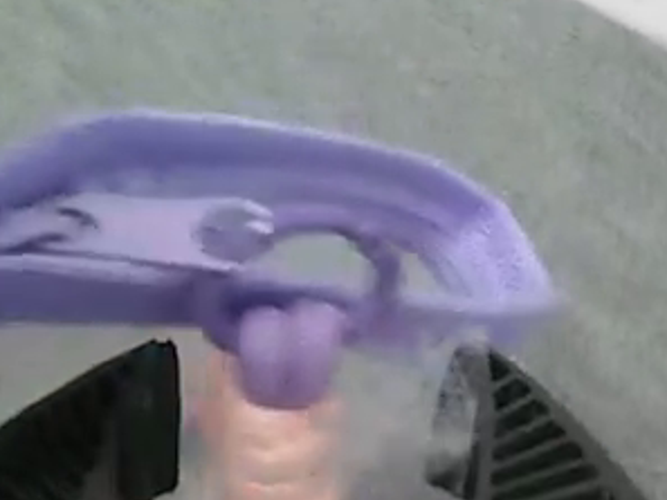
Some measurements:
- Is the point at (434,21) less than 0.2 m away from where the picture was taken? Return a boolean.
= false
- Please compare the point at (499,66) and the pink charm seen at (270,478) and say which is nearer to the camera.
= pink charm seen at (270,478)
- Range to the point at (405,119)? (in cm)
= 42.3
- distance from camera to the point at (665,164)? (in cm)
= 44.1
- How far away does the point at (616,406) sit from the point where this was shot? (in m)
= 0.372
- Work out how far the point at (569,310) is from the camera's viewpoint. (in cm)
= 38.9
